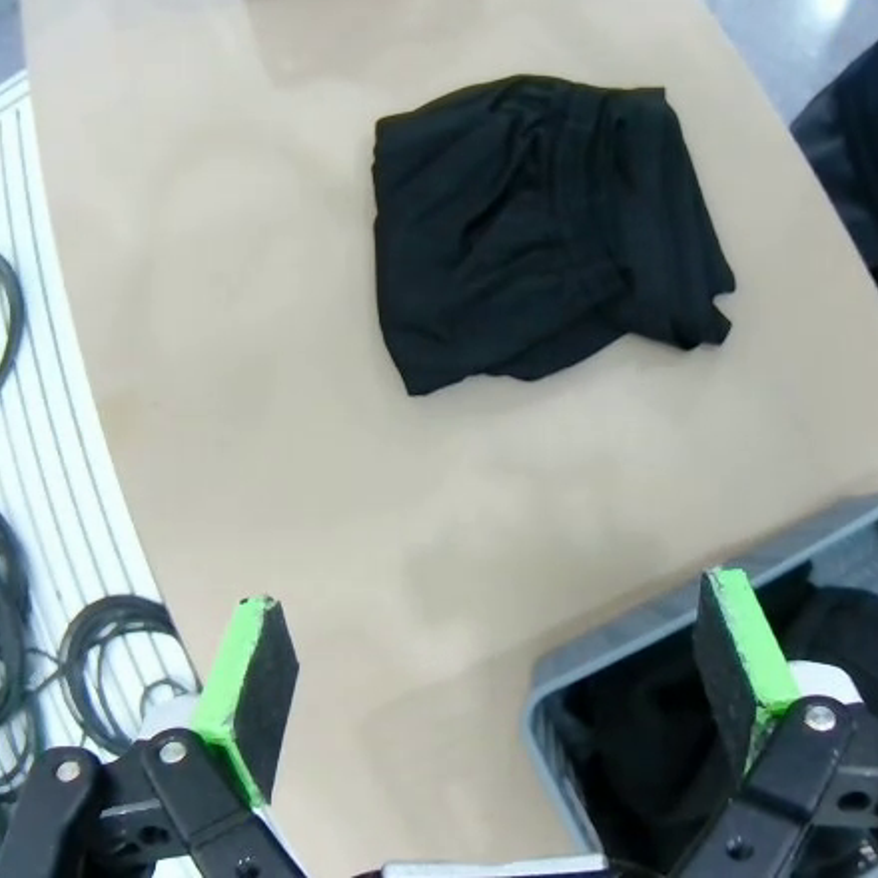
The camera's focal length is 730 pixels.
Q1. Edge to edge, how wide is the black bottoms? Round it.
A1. About 24 cm.

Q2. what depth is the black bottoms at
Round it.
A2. About 48 cm.

